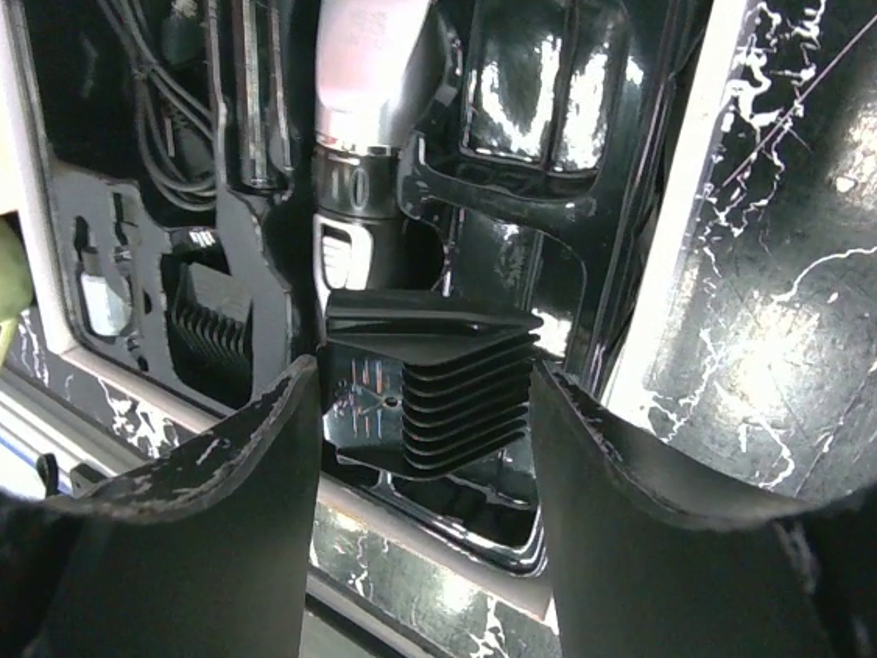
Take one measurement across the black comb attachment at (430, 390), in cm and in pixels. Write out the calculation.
True span ≈ 4.4 cm
Opposite edges: (427, 480), (434, 294)
Apparent span = √((434 − 427)² + (480 − 294)²) = 186 px
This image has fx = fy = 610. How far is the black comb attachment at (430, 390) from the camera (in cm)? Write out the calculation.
Distance from the camera = focal length × true span ÷ apparent span = 610 × 4.4 ÷ 186 = 14.4 cm
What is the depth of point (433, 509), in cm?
21.8
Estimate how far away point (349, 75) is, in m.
0.180
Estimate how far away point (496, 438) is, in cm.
14.5
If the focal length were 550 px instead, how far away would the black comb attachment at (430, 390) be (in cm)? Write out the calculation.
Distance from the camera = focal length × true span ÷ apparent span = 550 × 4.4 ÷ 186 = 13.0 cm
